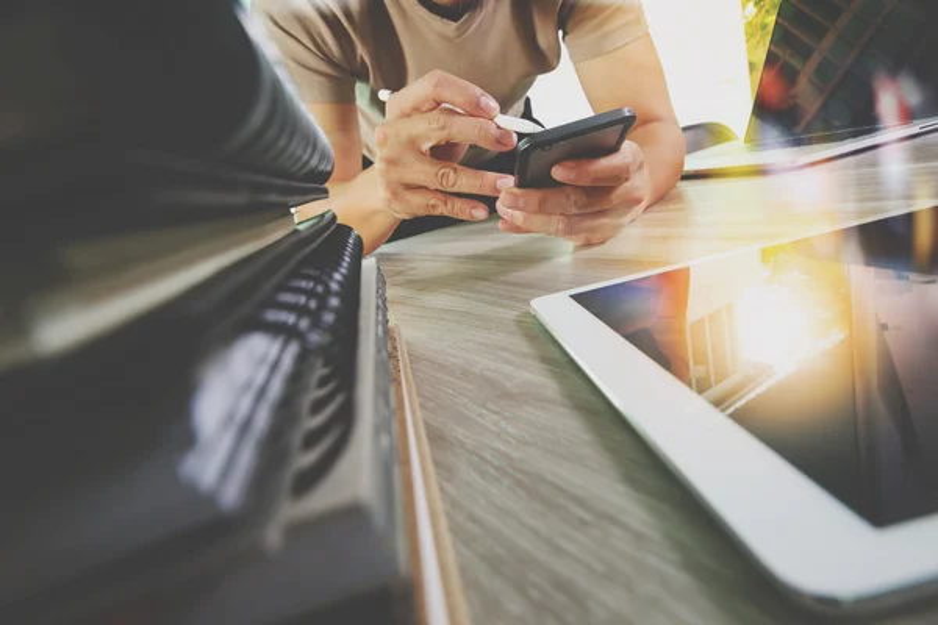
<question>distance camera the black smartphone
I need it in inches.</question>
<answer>approximately 18 inches</answer>
